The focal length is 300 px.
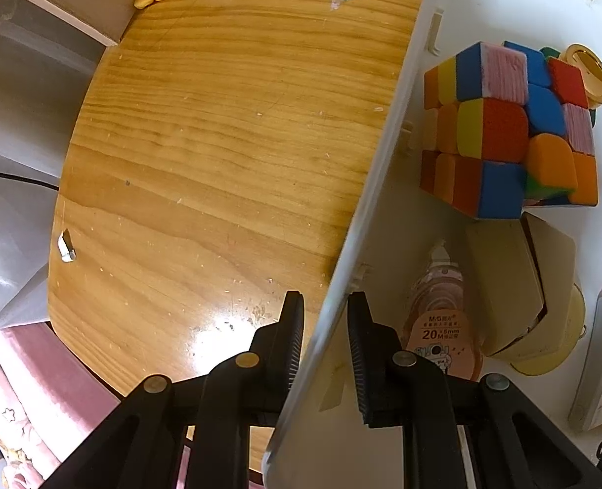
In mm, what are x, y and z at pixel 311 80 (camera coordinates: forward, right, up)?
(195, 6, 117)

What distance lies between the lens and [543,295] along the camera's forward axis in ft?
0.41

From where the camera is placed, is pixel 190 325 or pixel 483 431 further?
pixel 190 325

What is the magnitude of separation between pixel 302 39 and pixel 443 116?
131mm

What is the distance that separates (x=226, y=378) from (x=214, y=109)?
20.2 centimetres

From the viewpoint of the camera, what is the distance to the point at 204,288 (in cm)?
22.4

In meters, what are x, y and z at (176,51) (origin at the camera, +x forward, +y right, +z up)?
(0.217, -0.117, 0.171)

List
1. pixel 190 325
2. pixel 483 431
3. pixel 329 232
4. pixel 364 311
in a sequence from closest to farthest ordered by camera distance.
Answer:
pixel 483 431 → pixel 364 311 → pixel 329 232 → pixel 190 325

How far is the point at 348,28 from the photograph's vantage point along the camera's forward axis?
0.607 ft

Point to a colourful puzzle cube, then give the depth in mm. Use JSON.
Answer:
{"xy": [505, 130], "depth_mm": 95}

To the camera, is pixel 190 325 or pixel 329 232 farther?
pixel 190 325

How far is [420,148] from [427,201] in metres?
0.04

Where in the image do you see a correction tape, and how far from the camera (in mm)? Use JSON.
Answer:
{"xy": [436, 318], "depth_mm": 164}

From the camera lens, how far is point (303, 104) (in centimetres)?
19.7

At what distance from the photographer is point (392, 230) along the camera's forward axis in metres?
0.19

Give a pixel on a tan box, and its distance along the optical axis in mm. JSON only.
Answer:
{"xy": [515, 283], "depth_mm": 130}

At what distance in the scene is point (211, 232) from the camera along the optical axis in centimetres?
21.9

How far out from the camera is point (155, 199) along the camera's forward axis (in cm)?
22.9

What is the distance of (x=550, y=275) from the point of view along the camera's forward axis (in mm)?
121

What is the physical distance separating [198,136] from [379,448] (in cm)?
27.2
